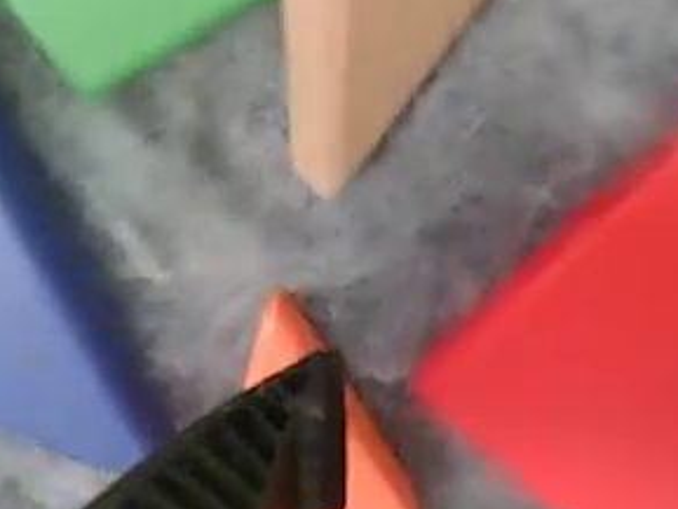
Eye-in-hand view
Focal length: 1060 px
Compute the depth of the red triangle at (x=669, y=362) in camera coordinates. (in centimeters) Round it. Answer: Maybe 13 centimeters.
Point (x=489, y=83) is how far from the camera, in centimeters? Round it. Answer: It's about 12 centimeters away.
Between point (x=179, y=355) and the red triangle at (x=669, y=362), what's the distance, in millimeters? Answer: Close to 62 millimeters.
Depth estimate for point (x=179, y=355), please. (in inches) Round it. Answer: Estimated at 6 inches.
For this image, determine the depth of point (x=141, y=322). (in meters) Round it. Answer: Around 0.14 meters.
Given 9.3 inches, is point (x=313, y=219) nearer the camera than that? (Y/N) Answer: Y
